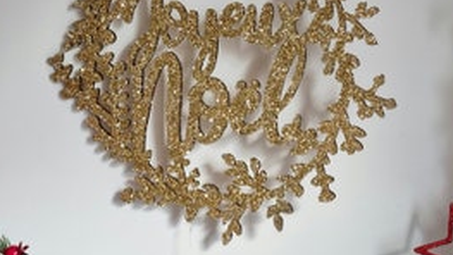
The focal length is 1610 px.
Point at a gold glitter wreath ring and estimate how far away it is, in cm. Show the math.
Pixel: (207, 93)
Opposite edges: (66, 93), (372, 42)
Apparent size = sqrt((372 - 66)^2 + (93 - 42)^2) = 310 px
Physical size ≈ 17.8 cm
Depth = focal length * physical size / apparent size = 1610 * 17.8 / 310 = 92.4 cm
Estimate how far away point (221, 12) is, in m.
0.931
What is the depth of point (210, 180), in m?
0.935
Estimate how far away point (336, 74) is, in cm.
91.6
